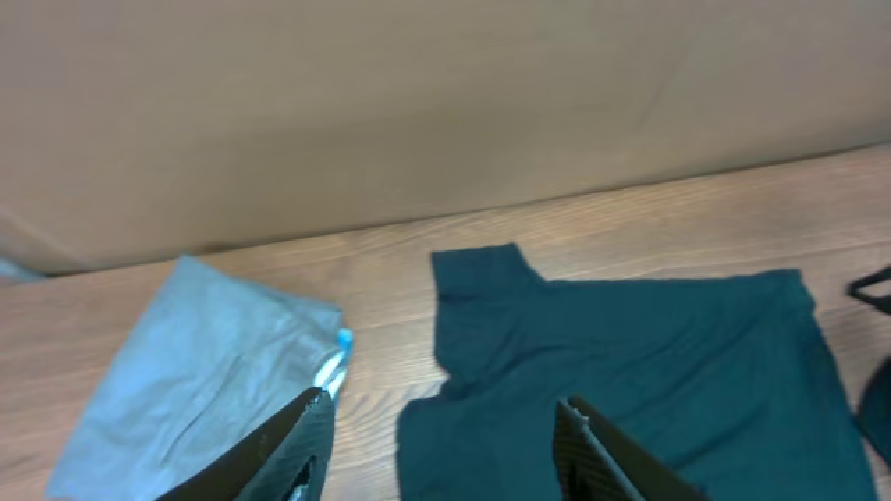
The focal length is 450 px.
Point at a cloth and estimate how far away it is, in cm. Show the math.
Pixel: (694, 356)
Opposite edges: (448, 372), (836, 372)
Apparent size = 836 - 448 = 388 px
True size ~ 50.0 cm
Distance from the camera = focal length * true size / apparent size = 450 * 50.0 / 388 = 58.0 cm
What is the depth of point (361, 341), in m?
0.61
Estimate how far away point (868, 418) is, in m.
0.54
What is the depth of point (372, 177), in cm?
60.1
